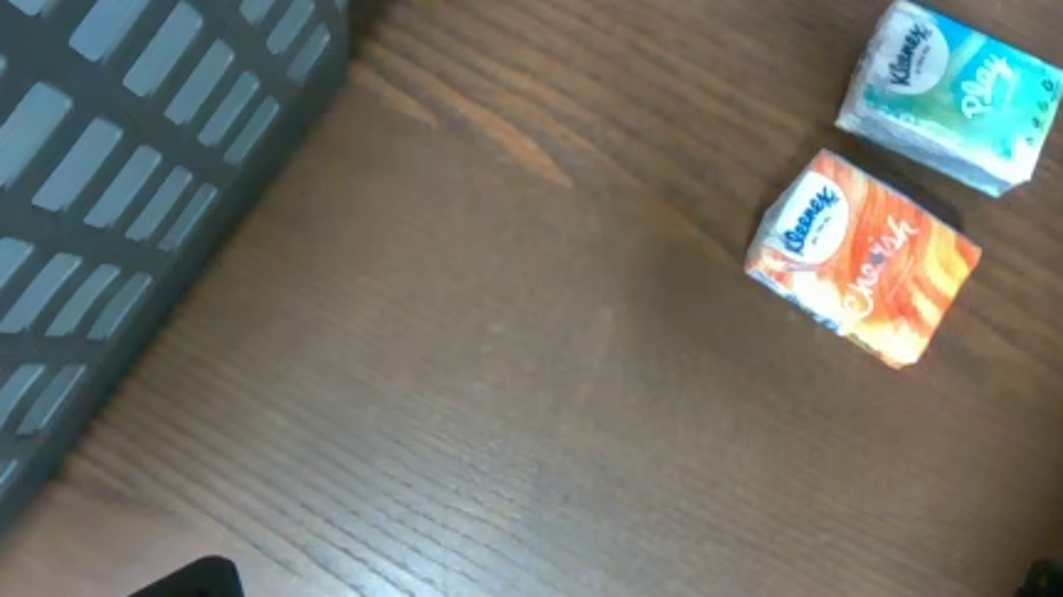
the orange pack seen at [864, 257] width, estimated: 7.5 cm
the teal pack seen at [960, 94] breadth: 5.3 cm
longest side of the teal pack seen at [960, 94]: 7.7 cm
